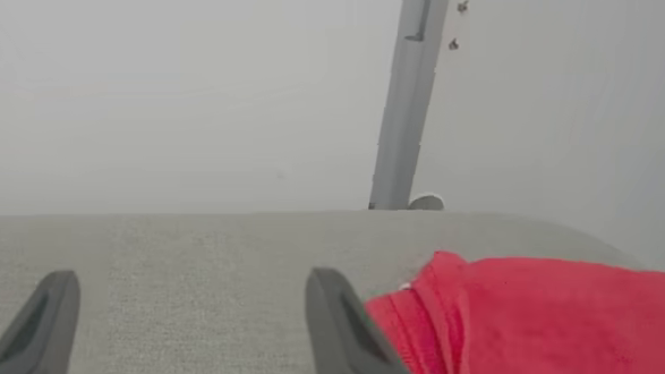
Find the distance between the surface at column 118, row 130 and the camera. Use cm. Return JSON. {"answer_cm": 56.9}
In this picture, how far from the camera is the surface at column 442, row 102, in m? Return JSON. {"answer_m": 0.721}
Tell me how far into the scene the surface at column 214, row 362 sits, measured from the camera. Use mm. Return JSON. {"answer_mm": 281}
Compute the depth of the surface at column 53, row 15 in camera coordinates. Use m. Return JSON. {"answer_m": 0.504}
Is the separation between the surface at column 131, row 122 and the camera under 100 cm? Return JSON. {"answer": true}
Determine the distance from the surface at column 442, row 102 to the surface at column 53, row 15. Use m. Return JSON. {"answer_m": 0.456}
